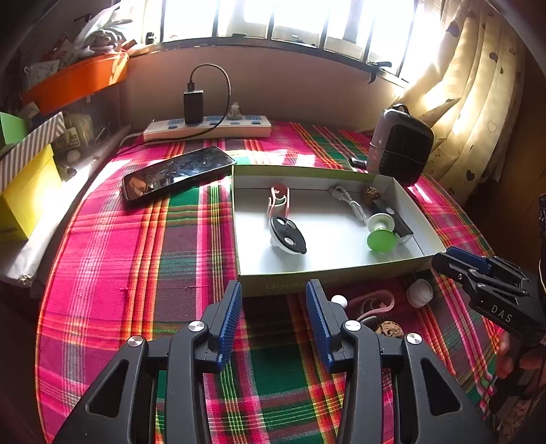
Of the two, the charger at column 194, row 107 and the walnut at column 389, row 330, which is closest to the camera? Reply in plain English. That's the walnut.
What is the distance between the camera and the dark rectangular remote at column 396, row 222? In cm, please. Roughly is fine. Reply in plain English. 23 centimetres, roughly.
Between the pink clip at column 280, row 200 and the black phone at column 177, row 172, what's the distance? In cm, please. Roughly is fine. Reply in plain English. Estimated: 14 centimetres.
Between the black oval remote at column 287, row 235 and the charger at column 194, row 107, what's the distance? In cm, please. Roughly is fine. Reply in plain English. I get 32 centimetres.
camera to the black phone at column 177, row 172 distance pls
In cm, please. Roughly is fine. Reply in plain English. The camera is 25 centimetres from the black phone at column 177, row 172.
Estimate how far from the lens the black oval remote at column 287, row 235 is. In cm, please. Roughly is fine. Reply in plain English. Estimated at 19 centimetres.
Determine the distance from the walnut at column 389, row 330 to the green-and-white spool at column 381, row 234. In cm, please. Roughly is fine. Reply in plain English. 10 centimetres
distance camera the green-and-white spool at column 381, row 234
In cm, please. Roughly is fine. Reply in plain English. Around 20 centimetres.
